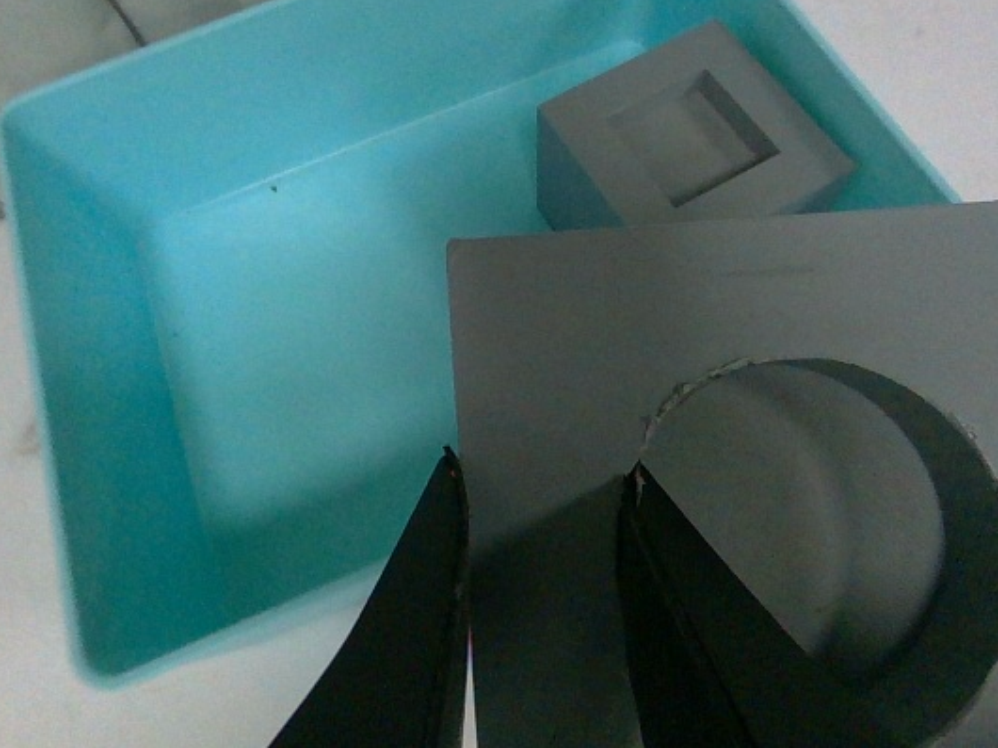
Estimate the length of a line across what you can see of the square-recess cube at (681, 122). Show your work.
Real span ≈ 10.3 cm
Opposite edges: (539, 133), (804, 113)
Span in pixels = √((804 - 539)² + (133 - 113)²) = 266 px
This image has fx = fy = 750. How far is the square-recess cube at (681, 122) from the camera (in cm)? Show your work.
Depth = focal length × real span / span in pixels = 750 × 10.3 / 266 = 29.0 cm
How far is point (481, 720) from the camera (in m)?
0.091
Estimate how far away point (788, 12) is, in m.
0.292
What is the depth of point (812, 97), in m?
0.294
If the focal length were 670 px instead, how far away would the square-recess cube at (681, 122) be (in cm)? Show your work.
Depth = focal length × real span / span in pixels = 670 × 10.3 / 266 = 25.9 cm
